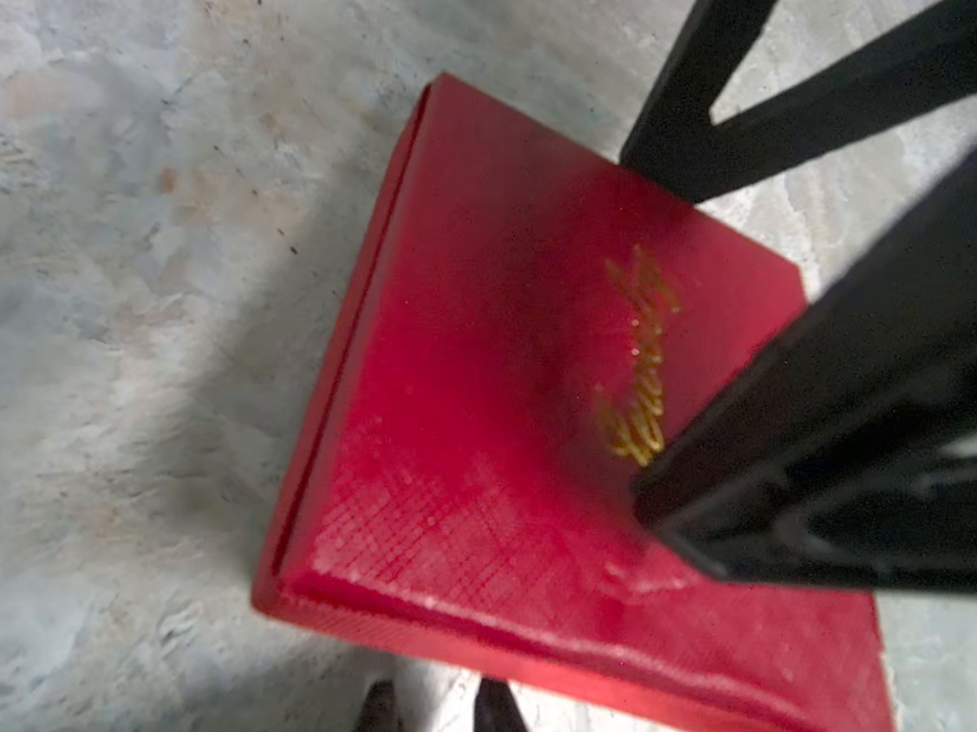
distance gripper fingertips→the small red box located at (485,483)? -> 4.0 cm
